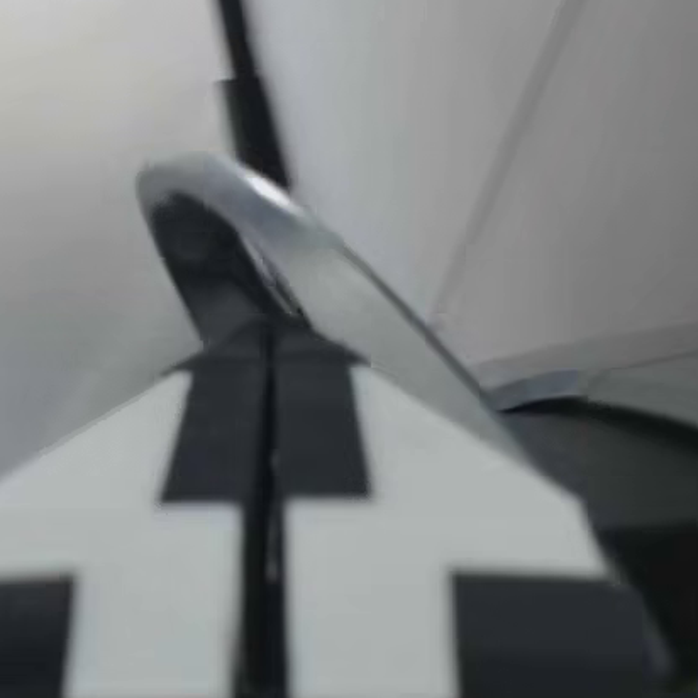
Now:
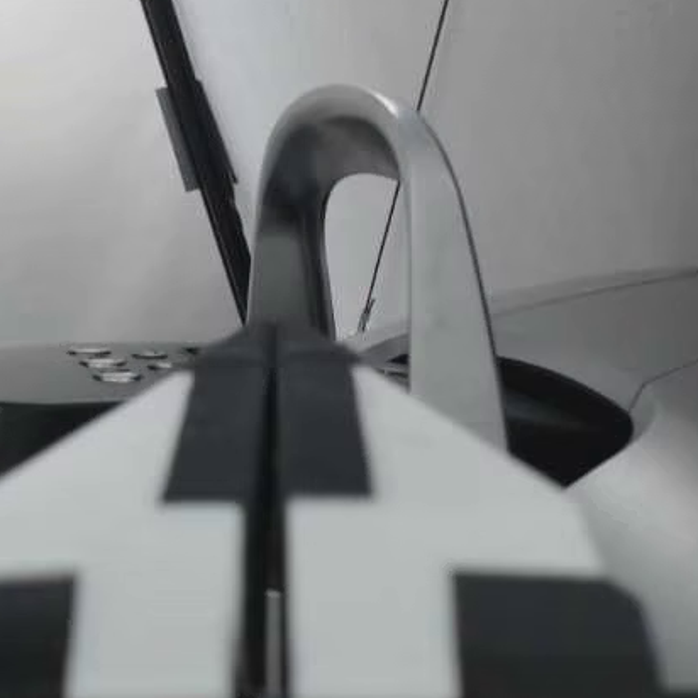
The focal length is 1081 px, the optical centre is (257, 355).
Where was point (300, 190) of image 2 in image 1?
moved
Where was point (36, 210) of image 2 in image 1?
[78, 203]
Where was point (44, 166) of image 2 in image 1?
[91, 157]
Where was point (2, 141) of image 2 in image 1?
[48, 127]
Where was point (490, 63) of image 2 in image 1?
[613, 74]
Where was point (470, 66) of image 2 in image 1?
[587, 77]
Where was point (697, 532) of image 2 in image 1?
out of view
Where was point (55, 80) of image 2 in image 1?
[109, 66]
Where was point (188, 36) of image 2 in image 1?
[255, 28]
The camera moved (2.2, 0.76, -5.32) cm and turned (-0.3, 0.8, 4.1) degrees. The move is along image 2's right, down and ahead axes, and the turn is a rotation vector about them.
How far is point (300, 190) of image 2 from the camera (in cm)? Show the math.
Same point in image 1: it moved, so can't triangulate
Depth by eye ≈ 29.2 cm
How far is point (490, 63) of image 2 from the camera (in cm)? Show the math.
Same point in image 1: (613, 74)
Lens distortion: small
With the camera's turn undone = (613, 74) rotated by (0.3, -0.8, -4.1) degrees = (576, 45)
Shift in x = 576 − 490 = 86 px
Pixels from centre = 576 − 257 = 319 px
Depth = (focal length × move right − pixels from centre × move ahead) ÷ shift = (1081 × 2.2 − 319 × (-5.32)) ÷ 86 = (2378.2 − (-1697.08)) ÷ 86 = 4075.28 ÷ 86 = 47.4 cm
